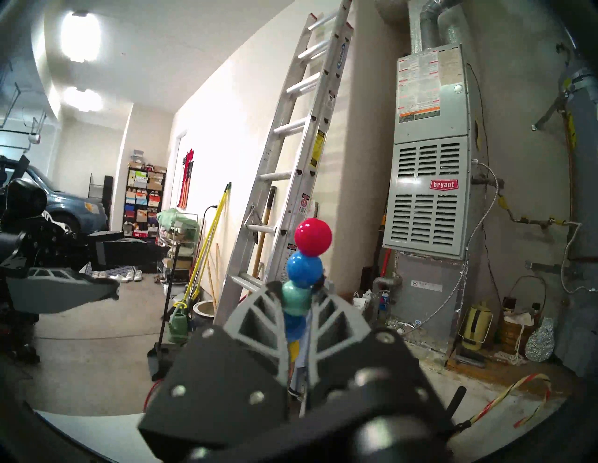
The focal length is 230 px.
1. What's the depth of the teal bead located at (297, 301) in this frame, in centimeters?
10.2 cm
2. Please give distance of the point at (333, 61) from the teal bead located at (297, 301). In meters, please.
1.463 m
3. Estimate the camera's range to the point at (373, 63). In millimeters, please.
1413 mm
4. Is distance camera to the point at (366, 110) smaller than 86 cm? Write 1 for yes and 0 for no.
0
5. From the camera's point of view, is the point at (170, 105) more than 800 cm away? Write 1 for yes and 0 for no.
0
